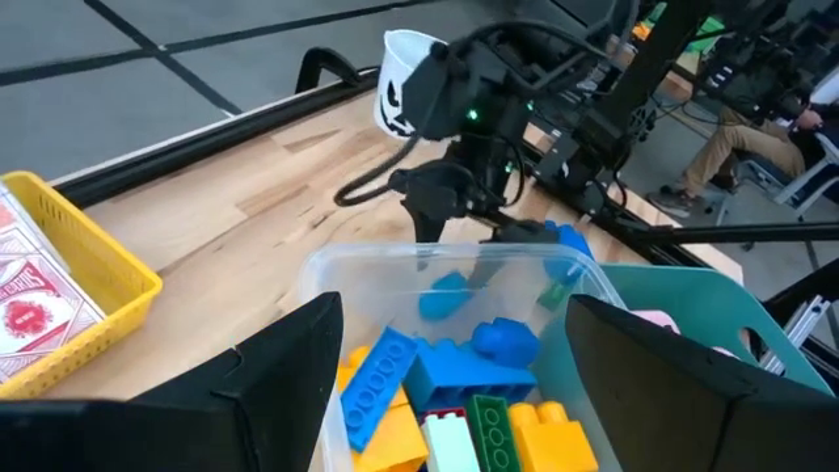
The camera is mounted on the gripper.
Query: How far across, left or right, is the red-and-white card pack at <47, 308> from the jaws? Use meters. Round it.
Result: Should be 0.26 m left.
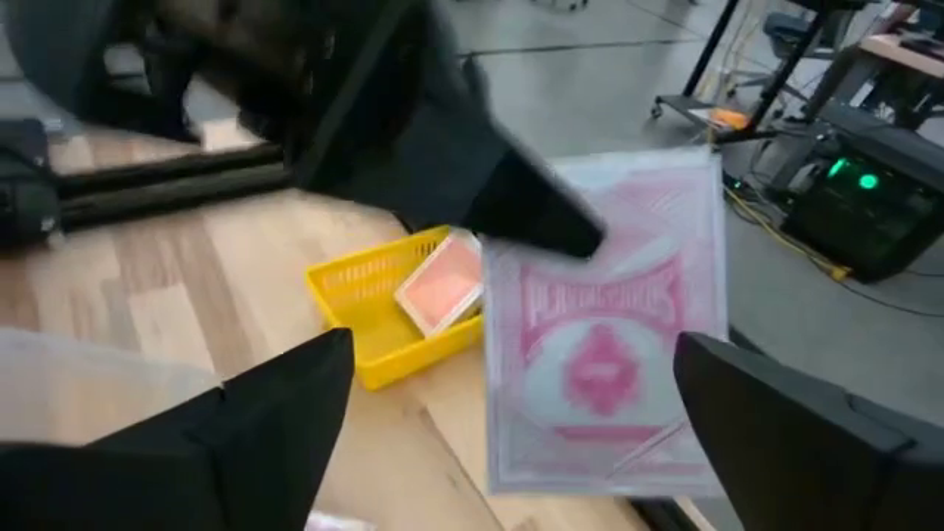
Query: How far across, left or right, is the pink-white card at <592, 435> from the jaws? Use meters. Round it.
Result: Should be 0.02 m right.
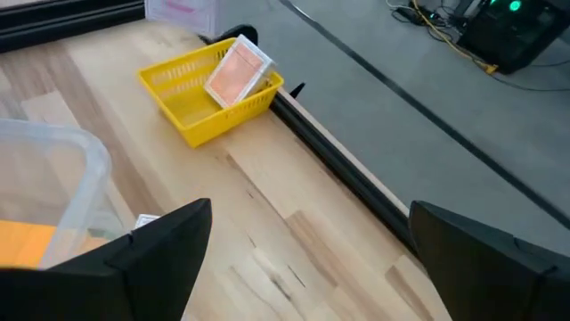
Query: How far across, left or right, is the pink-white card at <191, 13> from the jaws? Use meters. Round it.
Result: Should be 0.09 m left.
